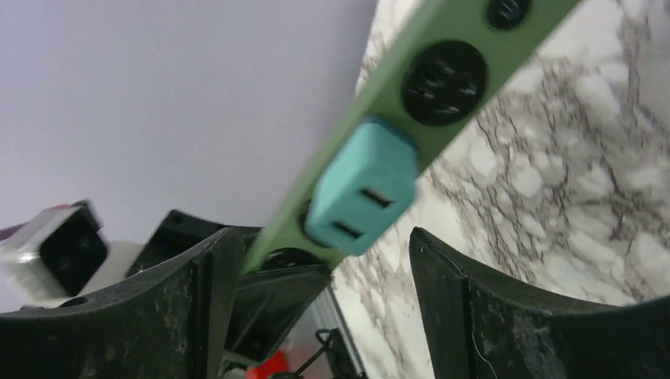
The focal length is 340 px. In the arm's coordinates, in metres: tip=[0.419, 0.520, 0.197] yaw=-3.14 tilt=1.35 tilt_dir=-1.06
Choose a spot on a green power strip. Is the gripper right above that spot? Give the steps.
Green power strip: at (468, 39)
Where the gripper would land: (565, 235)
Error right in the picture ≈ 0.056 m (as if seen from straight overhead; perspective puts the point's pixel left of the landing spot)
Error up in the picture ≈ 0.069 m
Picture right, in the arm's axes = (cos(yaw), sin(yaw)) = (cos(-3.14), sin(-3.14)) = (-1.000, -0.002)
Picture up, in the arm's axes = (-sin(yaw), cos(yaw)) = (0.002, -1.000)
Move = error right × picture right + error up × picture up = 0.056 × (-1.000, -0.002) + 0.069 × (0.002, -1.000) = (-0.056, -0.069) m
New position = tip + move = (0.419, 0.520) + (-0.056, -0.069) = (0.363, 0.451) m
Length of the move = √((-0.056)² + (-0.069)²) = 0.089 m
Lined up (within 0.02 m)? 0.089 ≥ 0.02, so no
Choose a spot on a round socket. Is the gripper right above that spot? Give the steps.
Round socket: at (445, 76)
Where the gripper would land: (565, 235)
Error right in the picture ≈ 0.045 m (as if seen from straight overhead; perspective puts the point's pixel left of the landing spot)
Error up in the picture ≈ 0.059 m
Picture right, in the arm's axes = (cos(yaw), sin(yaw)) = (cos(-3.14), sin(-3.14)) = (-1.000, -0.002)
Picture up, in the arm's axes = (-sin(yaw), cos(yaw)) = (0.002, -1.000)
Move = error right × picture right + error up × picture up = 0.045 × (-1.000, -0.002) + 0.059 × (0.002, -1.000) = (-0.045, -0.059) m
New position = tip + move = (0.419, 0.520) + (-0.045, -0.059) = (0.374, 0.461) m
Length of the move = √((-0.045)² + (-0.059)²) = 0.074 m
Lined up (within 0.02 m)? 0.074 ≥ 0.02, so no
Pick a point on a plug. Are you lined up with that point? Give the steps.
Plug: at (363, 189)
Where the gripper would land: (565, 235)
Error right in the picture ≈ 0.031 m (as if seen from straight overhead; perspective puts the point's pixel left of the landing spot)
Error up in the picture ≈ 0.016 m
Picture right, in the arm's axes = (cos(yaw), sin(yaw)) = (cos(-3.14), sin(-3.14)) = (-1.000, -0.002)
Picture up, in the arm's axes = (-sin(yaw), cos(yaw)) = (0.002, -1.000)
Move = error right × picture right + error up × picture up = 0.031 × (-1.000, -0.002) + 0.016 × (0.002, -1.000) = (-0.031, -0.016) m
New position = tip + move = (0.419, 0.520) + (-0.031, -0.016) = (0.388, 0.504) m
Length of the move = √((-0.031)² + (-0.016)²) = 0.035 m
Lined up (within 0.02 m)? 0.035 ≥ 0.02, so no
